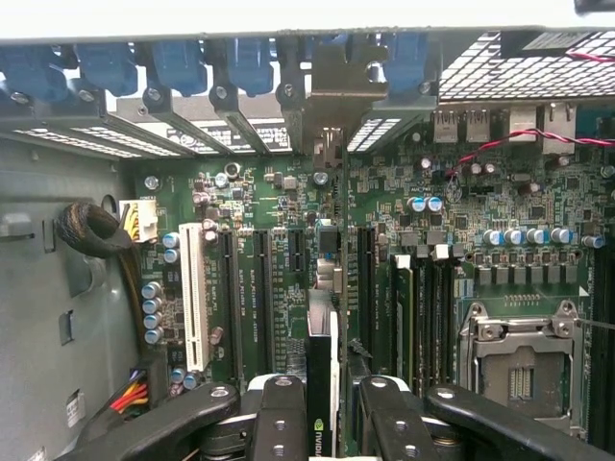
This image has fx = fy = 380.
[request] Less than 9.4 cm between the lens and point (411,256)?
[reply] No
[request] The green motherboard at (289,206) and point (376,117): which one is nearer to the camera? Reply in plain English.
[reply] From the camera's viewpoint, the closer of the green motherboard at (289,206) and point (376,117) is point (376,117).
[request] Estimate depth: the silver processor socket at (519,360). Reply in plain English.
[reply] The z-distance from the camera to the silver processor socket at (519,360) is 23.0 cm.
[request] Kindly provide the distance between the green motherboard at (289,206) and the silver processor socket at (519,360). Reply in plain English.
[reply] From the green motherboard at (289,206) to the silver processor socket at (519,360) it is 16.9 cm.
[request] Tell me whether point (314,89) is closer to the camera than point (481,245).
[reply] Yes
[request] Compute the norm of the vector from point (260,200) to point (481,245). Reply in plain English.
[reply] The direct distance between point (260,200) and point (481,245) works out to 13.5 cm.
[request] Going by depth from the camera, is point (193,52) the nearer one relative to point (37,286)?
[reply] Yes
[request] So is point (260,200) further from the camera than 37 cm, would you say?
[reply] No
